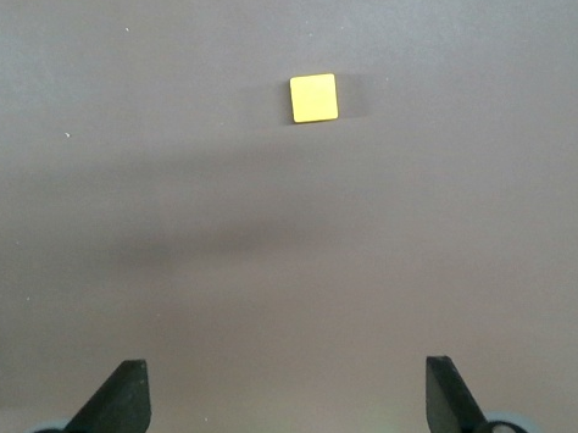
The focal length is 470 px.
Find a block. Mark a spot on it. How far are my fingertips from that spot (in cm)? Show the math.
Where the fingertips would meet: pixel (287, 365), depth ≈ 16.4 cm
Block: pixel (313, 93), depth ≈ 52.9 cm
Forward = object depth - fingertip depth = 52.9 - 16.4 = 36.5 cm
Right of the fingertips ≈ 0.5 cm
Down from the fingertips ≈ -17.2 cm
Distance = √(forward² + right² + down²) = √(36.5² + 0.5² + (-17.2)²) = 40.4 cm
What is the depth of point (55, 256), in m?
0.621
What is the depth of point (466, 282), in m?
0.627
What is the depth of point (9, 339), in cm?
65.0
